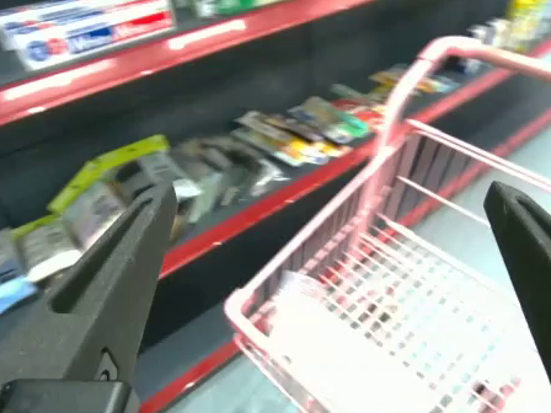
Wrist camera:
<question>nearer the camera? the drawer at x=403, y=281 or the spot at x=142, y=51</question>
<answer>No drawer in view.</answer>
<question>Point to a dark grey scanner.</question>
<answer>No dark grey scanner visible.</answer>
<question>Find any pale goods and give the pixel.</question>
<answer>x=311, y=328</answer>
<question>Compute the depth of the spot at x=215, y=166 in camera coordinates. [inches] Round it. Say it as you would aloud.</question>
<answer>Thirty-eight inches.</answer>
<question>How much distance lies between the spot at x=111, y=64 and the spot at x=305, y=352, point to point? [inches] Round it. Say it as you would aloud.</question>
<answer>Eighteen inches.</answer>
